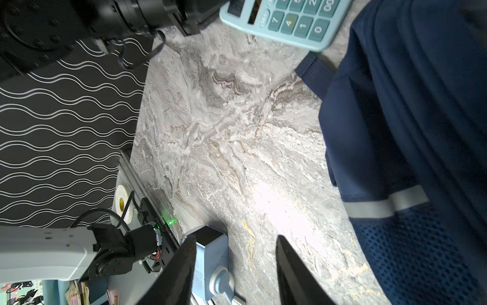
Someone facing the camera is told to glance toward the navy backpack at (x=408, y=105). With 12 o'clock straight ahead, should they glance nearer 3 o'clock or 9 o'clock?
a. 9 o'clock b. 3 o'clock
a.
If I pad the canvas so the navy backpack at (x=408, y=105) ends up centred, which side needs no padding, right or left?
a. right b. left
b.
